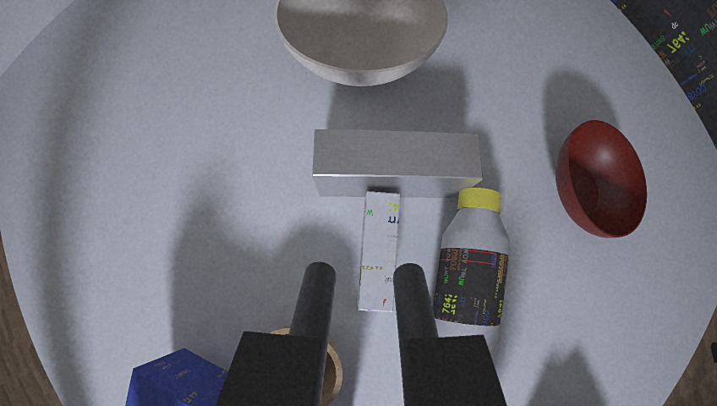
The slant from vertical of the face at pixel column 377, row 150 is 90°.
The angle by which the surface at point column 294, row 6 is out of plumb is 21°.
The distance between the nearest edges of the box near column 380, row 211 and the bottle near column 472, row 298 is 2.7 cm.
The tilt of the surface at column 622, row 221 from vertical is 23°.
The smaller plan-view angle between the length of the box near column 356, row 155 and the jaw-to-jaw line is 1°.
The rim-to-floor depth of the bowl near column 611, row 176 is 4.2 cm.
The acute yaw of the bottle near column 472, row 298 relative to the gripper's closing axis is 81°.
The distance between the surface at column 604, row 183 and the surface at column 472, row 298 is 18.4 cm.
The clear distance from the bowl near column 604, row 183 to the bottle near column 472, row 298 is 5.3 cm.
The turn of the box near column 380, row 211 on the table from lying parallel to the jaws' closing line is 87°.
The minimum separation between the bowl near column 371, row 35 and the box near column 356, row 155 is 3.4 cm.
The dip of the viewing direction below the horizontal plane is 78°.
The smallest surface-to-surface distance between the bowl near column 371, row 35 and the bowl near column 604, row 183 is 11.9 cm.
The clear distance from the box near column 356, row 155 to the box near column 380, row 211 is 0.4 cm.
